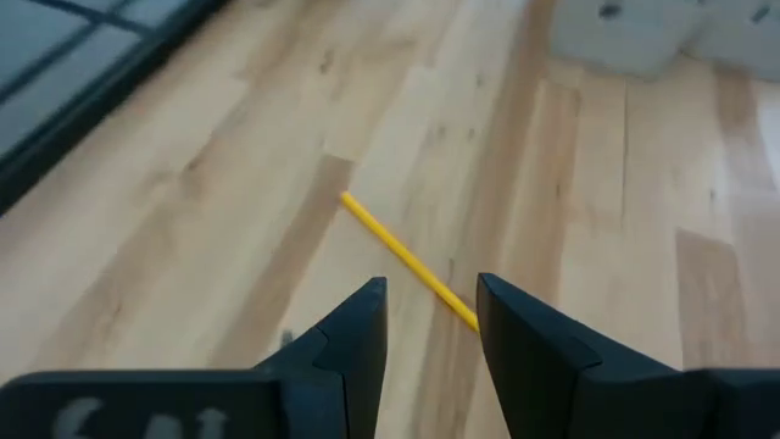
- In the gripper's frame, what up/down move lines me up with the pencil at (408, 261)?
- It's 2.7 in down in the gripper's frame.
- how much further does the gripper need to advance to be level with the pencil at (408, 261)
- About 6.5 in, forward only.
